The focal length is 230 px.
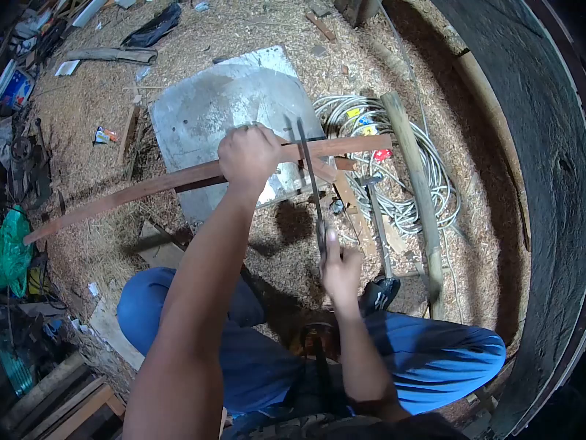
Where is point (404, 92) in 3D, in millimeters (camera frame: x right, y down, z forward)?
(338, -387, 543)

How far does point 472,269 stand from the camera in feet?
1.925

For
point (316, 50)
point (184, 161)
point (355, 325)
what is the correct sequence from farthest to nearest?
point (316, 50), point (184, 161), point (355, 325)

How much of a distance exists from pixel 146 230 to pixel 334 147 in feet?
1.949

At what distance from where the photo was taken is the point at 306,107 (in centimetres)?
40.2

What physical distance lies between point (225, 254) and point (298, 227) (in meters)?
0.388

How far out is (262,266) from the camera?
0.659 metres

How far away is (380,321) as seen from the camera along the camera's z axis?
1.766ft

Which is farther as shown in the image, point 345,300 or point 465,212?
point 465,212

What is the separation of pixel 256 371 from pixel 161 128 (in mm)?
499

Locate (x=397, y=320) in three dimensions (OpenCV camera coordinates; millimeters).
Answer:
(288, 272, 526)

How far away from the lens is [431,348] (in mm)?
347

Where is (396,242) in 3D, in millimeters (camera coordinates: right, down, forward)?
(297, 64, 599)

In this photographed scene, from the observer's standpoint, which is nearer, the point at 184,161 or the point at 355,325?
the point at 355,325

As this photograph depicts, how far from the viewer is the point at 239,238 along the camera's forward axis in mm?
279

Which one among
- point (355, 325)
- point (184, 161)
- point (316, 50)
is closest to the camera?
point (355, 325)

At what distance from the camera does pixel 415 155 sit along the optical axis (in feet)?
1.604

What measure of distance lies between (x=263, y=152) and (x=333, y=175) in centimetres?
14.4

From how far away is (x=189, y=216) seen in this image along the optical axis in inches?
16.02

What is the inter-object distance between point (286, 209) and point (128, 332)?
0.476 metres

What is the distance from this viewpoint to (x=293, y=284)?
639 millimetres

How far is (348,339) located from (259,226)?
1.275 feet

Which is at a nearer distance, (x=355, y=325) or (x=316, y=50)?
(x=355, y=325)
